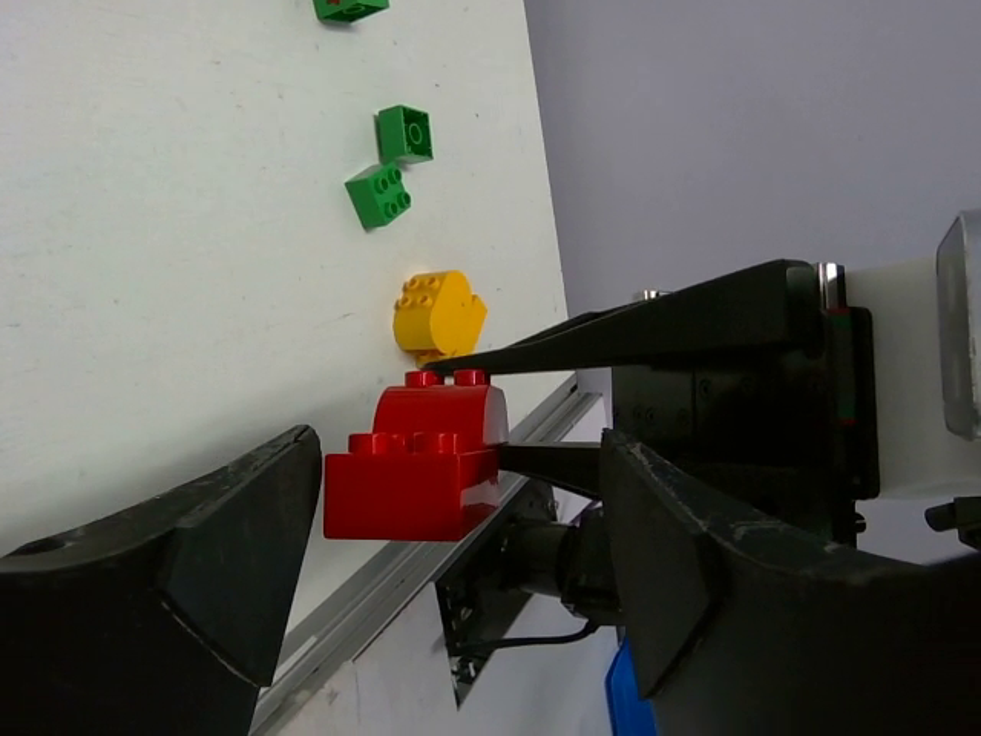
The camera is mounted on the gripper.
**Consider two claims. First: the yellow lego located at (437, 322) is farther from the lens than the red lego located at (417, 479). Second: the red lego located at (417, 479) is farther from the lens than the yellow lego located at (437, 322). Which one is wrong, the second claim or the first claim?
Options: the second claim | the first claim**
the second claim

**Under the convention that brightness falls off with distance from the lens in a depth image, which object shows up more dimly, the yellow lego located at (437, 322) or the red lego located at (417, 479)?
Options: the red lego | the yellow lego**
the yellow lego

